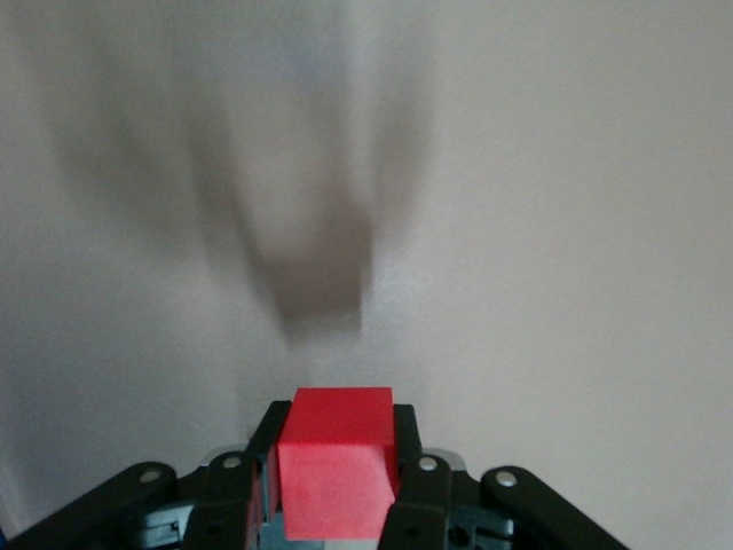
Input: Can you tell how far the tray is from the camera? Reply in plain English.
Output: This photo doesn't show any tray.
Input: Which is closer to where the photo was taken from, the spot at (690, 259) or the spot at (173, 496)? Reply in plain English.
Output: Comparing how far the spot at (690, 259) and the spot at (173, 496) are from the camera, the nearer is the spot at (173, 496).
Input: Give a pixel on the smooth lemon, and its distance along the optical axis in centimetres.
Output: No smooth lemon in view, so I can't say.
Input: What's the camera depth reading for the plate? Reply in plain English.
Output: This image doesn't seem to have a plate in it.
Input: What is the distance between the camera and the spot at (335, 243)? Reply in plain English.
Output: The estimated depth of the spot at (335, 243) from the camera is 19.0 cm.
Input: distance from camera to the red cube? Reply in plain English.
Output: The distance from the camera to the red cube is 12.7 cm.
